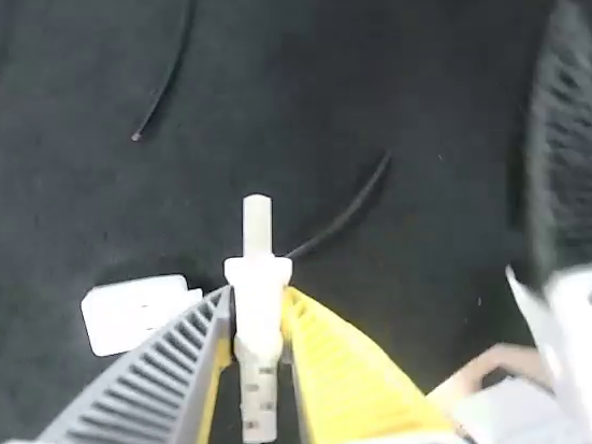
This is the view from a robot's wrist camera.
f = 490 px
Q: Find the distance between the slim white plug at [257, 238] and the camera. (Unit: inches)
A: 5.0 inches
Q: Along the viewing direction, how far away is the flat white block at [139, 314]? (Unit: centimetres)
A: 23.6 centimetres
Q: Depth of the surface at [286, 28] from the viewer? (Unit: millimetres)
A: 257 millimetres
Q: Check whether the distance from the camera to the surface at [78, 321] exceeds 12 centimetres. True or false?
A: true
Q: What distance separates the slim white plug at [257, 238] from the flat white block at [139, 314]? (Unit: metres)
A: 0.134 metres
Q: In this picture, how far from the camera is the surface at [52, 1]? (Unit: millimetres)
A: 241 millimetres
